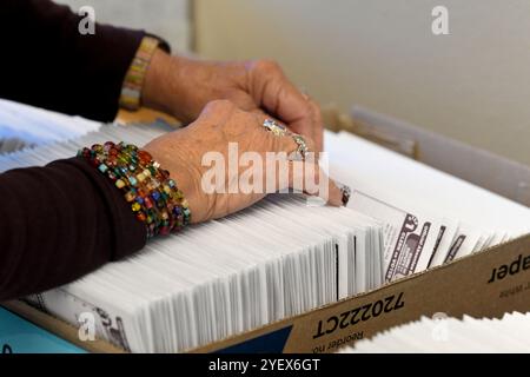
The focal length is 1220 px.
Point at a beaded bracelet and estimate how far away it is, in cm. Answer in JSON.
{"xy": [141, 185], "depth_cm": 70.5}
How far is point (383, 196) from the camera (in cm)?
83.4
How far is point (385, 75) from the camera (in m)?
1.05
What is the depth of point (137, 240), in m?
0.70
